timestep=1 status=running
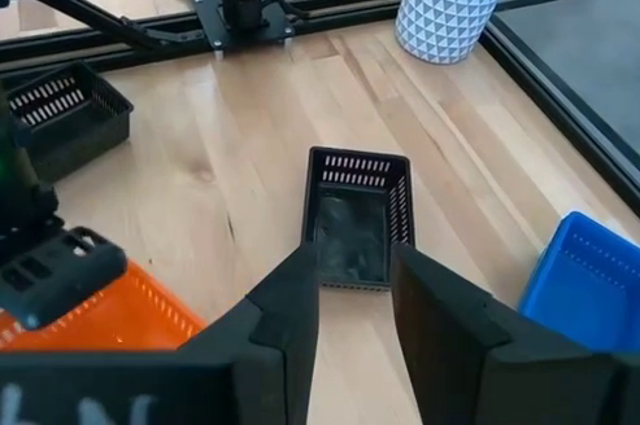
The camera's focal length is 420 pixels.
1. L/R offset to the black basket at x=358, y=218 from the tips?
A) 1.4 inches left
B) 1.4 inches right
B
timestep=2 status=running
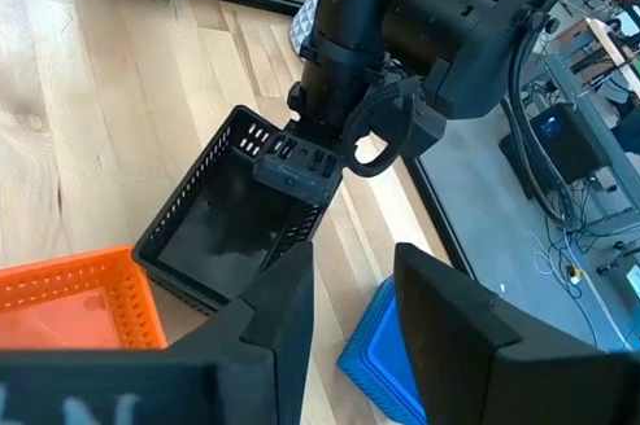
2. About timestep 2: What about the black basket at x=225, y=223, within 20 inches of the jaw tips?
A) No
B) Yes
B
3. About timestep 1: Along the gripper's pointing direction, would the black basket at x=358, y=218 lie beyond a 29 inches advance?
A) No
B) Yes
A
